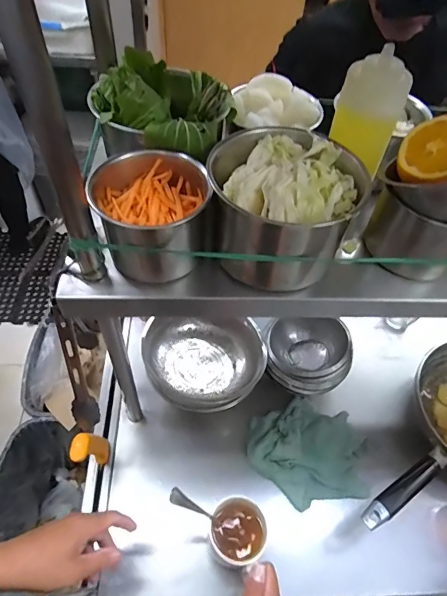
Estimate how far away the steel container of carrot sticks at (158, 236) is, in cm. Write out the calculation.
Edge pixels: (148, 150), (148, 284)
Physical size ~ 14.3 cm
Size in the image = 284 - 150 = 134 px
Focal length ~ 400 px
Distance from the camera = focal length * physical size / size in the image = 400 * 14.3 / 134 = 42.7 cm
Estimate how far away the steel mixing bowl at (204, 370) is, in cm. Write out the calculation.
Edge pixels: (142, 356), (267, 356)
Physical size ~ 23.4 cm
Size in the image = 267 - 142 = 125 px
Distance from the camera = focal length * physical size / size in the image = 400 * 23.4 / 125 = 74.9 cm
